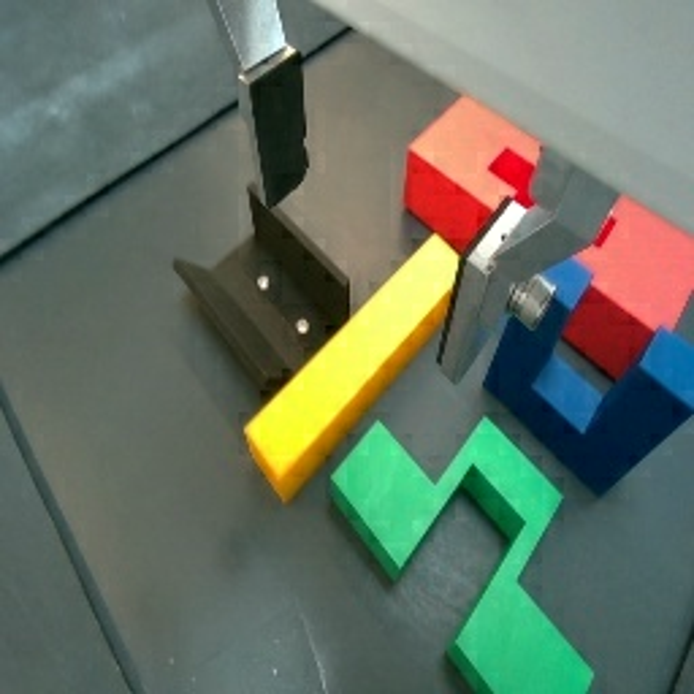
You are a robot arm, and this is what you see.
Quick one: depth of the yellow bar located at (348, 372)? Measure in centimeters. No need to be exact. About 30 cm
Work out how far the point at (359, 286) is from the camera's viewpoint. Measure in centimeters. No need to be exact. About 38 cm
quick check: the point at (109, 635) or the fixture located at (267, 304) closer to cam? The point at (109, 635)
Between the point at (128, 142) and the point at (250, 380), which is further from where the shot was taken? The point at (128, 142)
For this image, determine the depth of the point at (234, 332). Measure in centimeters. No need to be exact. About 32 cm
Say the depth of the point at (182, 559). Measure in centimeters. No need to be exact. About 28 cm
In this image, is the point at (421, 435) over 40 cm away from the camera? (Y/N) N
